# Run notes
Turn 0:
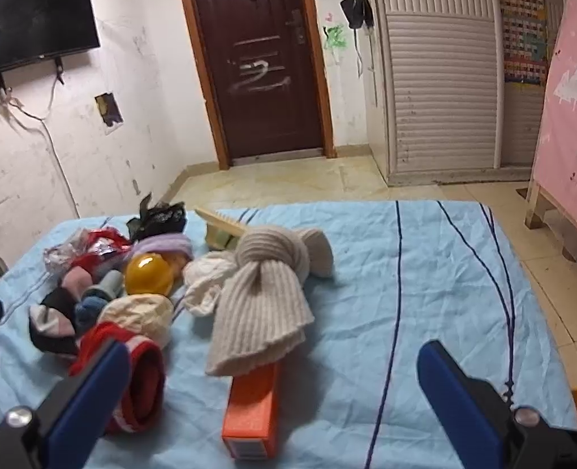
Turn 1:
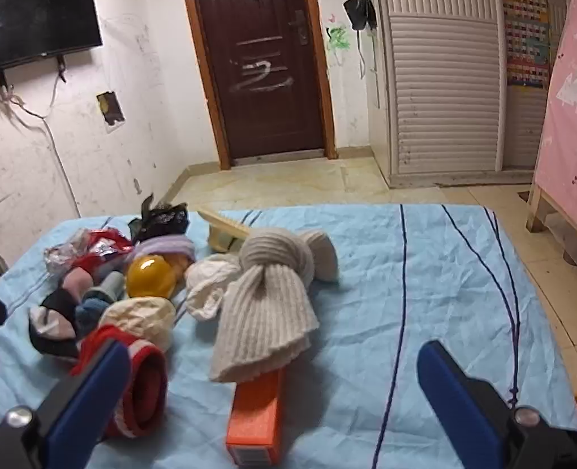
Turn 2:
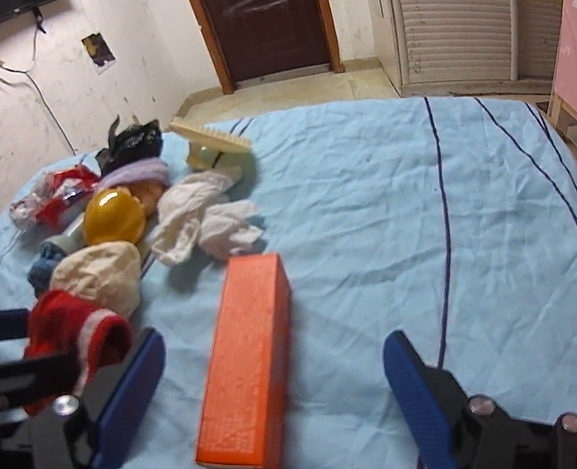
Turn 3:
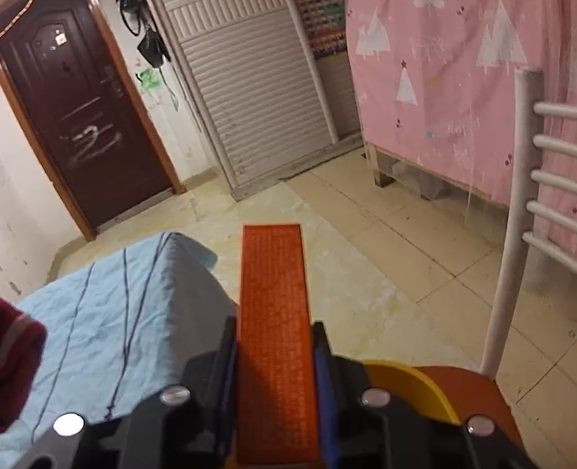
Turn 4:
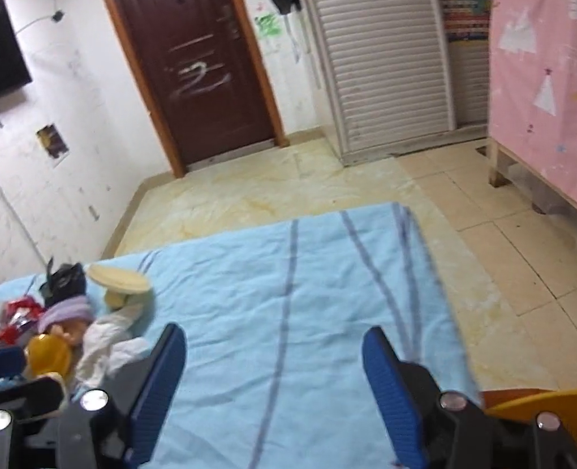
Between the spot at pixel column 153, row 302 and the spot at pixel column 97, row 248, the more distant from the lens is the spot at pixel column 97, row 248.
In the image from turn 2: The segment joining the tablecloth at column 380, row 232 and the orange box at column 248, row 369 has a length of 101 mm.
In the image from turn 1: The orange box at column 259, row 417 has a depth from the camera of 154 mm.
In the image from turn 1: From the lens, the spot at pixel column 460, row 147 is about 1885 mm away.
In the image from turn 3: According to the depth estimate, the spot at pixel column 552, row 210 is 272 mm from the camera.
